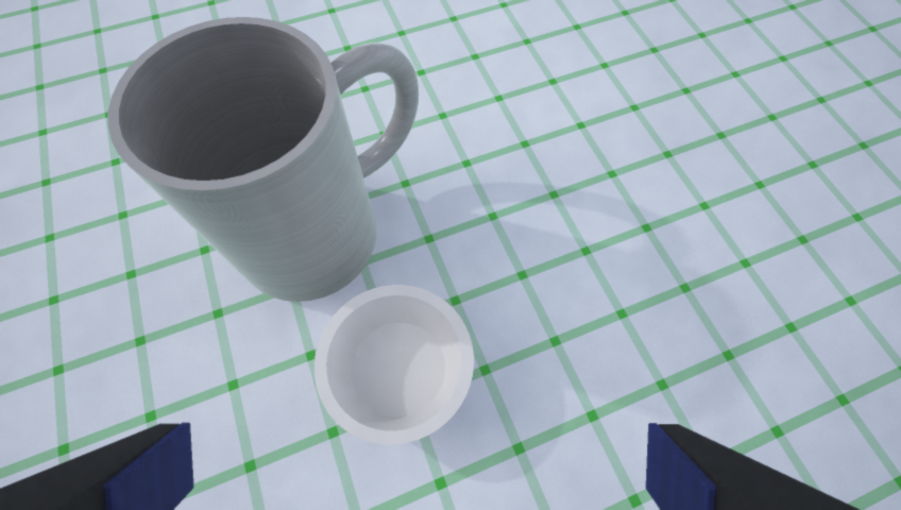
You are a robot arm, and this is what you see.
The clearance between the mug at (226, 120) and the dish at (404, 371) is 1.6 cm.
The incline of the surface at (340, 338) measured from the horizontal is 69 degrees.
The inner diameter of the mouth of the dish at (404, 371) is 5.0 cm.
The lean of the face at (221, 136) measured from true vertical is 0 degrees.
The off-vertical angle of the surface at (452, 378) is 21 degrees.
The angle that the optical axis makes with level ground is 66 degrees.
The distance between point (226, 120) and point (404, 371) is 11.9 cm.
